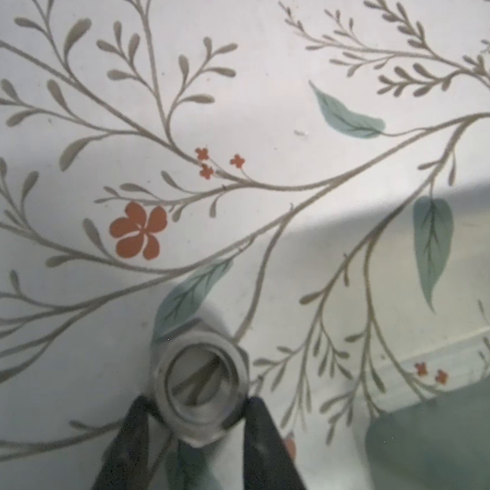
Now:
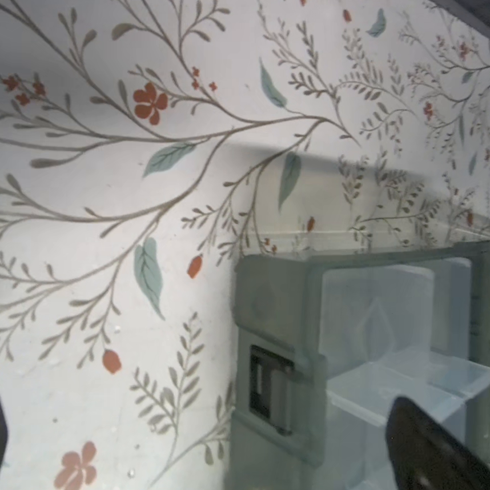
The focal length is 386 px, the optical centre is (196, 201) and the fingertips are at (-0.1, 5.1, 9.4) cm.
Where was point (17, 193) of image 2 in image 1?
out of view
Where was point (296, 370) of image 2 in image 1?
out of view
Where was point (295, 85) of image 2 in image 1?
[392, 90]
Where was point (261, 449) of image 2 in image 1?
out of view
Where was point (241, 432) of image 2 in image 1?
out of view
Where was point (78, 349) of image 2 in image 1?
out of view
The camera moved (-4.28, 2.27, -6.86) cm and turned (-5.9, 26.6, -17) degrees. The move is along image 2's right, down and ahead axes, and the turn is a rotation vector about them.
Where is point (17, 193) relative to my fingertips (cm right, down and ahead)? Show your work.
In image 1: out of view, so can't triangulate
Depth by eye ≈ 12.7 cm
Right of the camera = (x - centre x) * depth / focal length = (17 - 196) * 12.7 / 386 = -5.9 cm
Down from the camera = (y - centre y) * depth / focal length = (193 - 201) * 12.7 / 386 = -0.3 cm
From the fingertips = (right, down, depth) - fingertips = (-5.9, -0.3, 12.7) - (-0.1, 5.1, 9.4) = (-5.8, -5.4, 3.3) cm
Would the fingertips close on that exact spot? no
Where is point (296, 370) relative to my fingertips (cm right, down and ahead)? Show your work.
In image 1: out of view, so can't triangulate
Depth by eye ≈ 15.2 cm
Right of the camera ≈ 3.9 cm
Down from the camera ≈ 6.2 cm
From the fingertips = (right, down, depth) - fingertips = (3.9, 6.2, 15.2) - (-0.1, 5.1, 9.4) = (4.0, 1.1, 5.8) cm
Would the fingertips close on that exact spot? no
